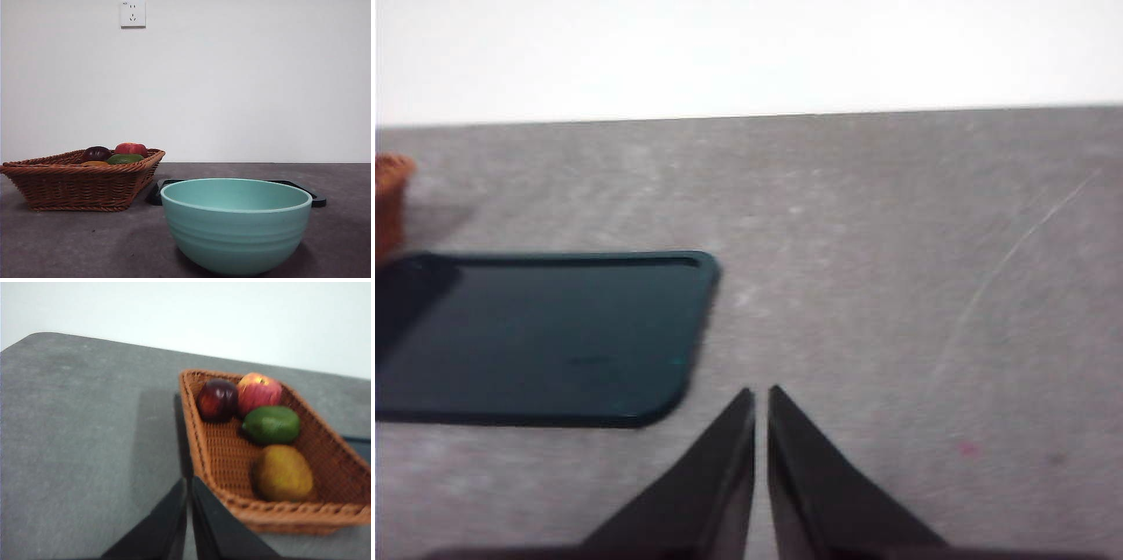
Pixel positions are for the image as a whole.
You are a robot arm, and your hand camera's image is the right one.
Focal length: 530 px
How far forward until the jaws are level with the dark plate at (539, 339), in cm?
18.9 centimeters
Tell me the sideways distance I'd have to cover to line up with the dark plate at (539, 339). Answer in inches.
left: 5.4 inches
